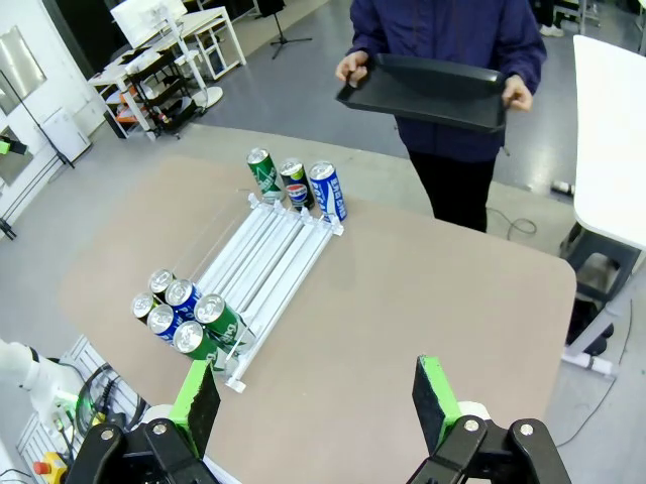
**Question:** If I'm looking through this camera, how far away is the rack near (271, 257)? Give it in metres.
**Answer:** 0.786 metres

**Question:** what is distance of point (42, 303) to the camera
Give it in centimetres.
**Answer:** 213.3 centimetres

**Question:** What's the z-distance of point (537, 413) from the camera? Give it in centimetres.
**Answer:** 43.1 centimetres

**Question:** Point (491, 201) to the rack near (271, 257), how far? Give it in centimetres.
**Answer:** 138.0 centimetres

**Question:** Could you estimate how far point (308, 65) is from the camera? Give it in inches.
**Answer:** 119.9 inches

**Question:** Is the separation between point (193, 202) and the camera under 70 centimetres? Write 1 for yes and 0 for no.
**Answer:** 0

